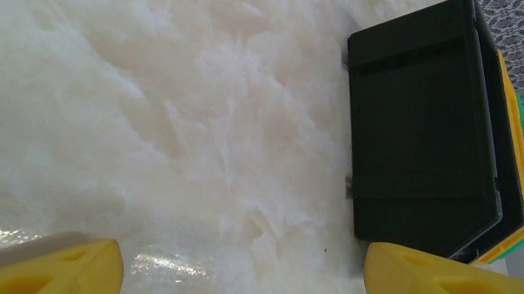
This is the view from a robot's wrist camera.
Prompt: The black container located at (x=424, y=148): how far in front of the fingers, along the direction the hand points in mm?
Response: 103

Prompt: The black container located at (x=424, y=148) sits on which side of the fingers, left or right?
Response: right

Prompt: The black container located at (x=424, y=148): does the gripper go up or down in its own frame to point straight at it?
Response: down

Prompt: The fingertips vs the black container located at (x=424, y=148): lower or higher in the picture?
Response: lower

